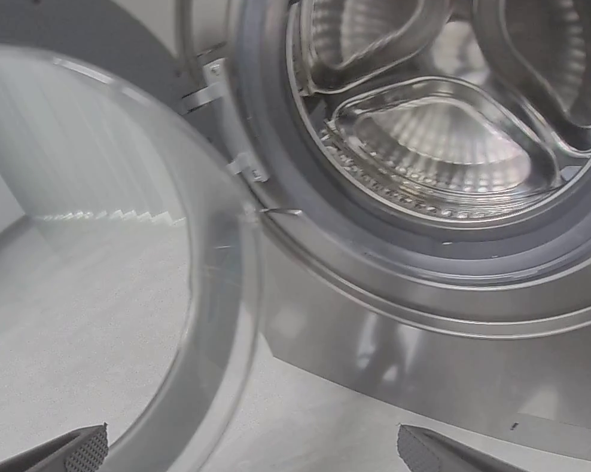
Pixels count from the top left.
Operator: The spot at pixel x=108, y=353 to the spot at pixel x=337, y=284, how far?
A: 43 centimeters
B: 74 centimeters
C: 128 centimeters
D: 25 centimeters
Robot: B
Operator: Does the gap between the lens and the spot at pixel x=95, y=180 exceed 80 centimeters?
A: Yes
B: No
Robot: A
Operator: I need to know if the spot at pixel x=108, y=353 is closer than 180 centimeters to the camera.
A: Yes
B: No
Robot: A
